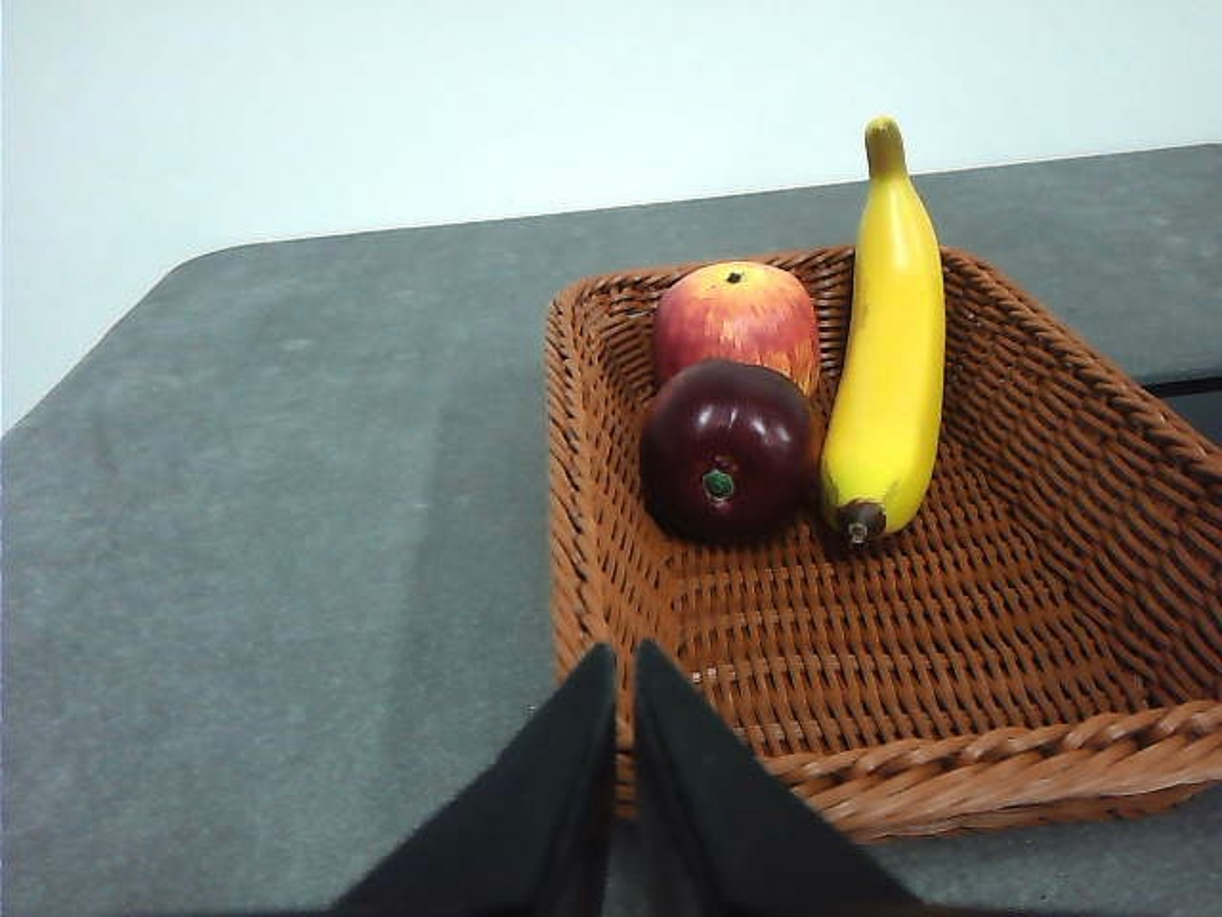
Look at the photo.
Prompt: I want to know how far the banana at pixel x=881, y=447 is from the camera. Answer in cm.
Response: about 28.9 centimetres

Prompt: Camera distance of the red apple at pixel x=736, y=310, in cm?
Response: about 33.4 centimetres

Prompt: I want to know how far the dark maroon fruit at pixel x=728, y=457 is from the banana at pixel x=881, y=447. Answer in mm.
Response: about 51 millimetres

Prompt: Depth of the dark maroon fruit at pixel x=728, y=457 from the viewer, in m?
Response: about 0.287 metres

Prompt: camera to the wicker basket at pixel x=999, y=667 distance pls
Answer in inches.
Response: about 10.2 inches

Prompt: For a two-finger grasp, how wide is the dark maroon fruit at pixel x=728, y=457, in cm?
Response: about 5.9 centimetres

